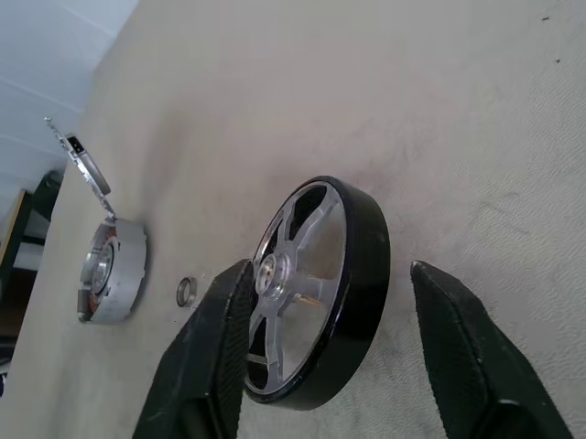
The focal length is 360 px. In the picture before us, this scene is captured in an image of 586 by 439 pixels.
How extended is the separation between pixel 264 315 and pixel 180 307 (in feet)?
0.388

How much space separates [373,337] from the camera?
0.108 m

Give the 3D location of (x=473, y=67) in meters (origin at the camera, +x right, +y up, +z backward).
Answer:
(0.065, 0.053, -0.126)

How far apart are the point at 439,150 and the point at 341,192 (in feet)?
0.123

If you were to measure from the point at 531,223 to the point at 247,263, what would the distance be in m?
0.080

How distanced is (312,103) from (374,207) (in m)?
0.087

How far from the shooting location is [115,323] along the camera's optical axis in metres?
0.299

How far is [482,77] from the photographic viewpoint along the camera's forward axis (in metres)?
0.123

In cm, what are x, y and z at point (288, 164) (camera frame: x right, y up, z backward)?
(0.0, 2.8, -19.2)

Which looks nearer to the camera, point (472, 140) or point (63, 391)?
point (472, 140)

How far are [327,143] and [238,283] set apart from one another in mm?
102

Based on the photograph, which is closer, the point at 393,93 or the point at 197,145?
the point at 393,93

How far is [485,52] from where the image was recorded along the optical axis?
124 millimetres

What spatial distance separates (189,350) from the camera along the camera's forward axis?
0.233 ft

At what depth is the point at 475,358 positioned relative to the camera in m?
0.069

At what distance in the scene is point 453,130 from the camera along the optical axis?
124mm

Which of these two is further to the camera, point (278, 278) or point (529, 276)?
point (278, 278)

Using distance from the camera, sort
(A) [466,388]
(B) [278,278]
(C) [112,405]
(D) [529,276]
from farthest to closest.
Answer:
(C) [112,405]
(B) [278,278]
(D) [529,276]
(A) [466,388]

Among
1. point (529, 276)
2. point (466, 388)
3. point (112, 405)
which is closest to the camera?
point (466, 388)

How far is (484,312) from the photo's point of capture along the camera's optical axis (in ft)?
0.258

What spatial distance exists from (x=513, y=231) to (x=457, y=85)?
58mm

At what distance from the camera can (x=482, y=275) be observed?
105 mm

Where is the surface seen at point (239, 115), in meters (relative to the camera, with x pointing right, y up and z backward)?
(-0.034, 0.069, -0.248)
